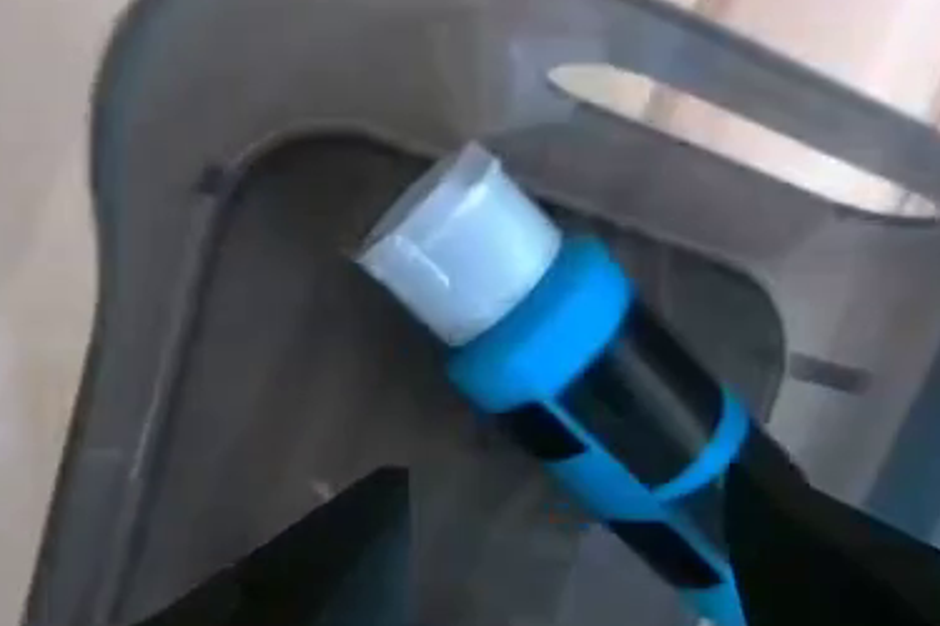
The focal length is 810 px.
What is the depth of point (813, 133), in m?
0.17
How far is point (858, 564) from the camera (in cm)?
7.4
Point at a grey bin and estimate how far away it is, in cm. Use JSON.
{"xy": [347, 38], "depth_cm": 14.0}
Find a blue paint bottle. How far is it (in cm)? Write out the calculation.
Position in the image: (585, 379)
Opposite edges: (533, 454), (658, 320)
Size in pixels = sqrt((658 - 533)^2 + (454 - 320)^2) = 183 px
Actual size: about 2.9 cm
Depth = focal length * actual size / size in pixels = 810 * 2.9 / 183 = 12.8 cm
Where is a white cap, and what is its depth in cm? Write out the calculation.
Position in the image: (464, 241)
Opposite edges: (404, 304), (517, 191)
Size in pixels = sqrt((517 - 404)^2 + (304 - 191)^2) = 160 px
Actual size: about 2.4 cm
Depth = focal length * actual size / size in pixels = 810 * 2.4 / 160 = 12.2 cm
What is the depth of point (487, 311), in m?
0.12
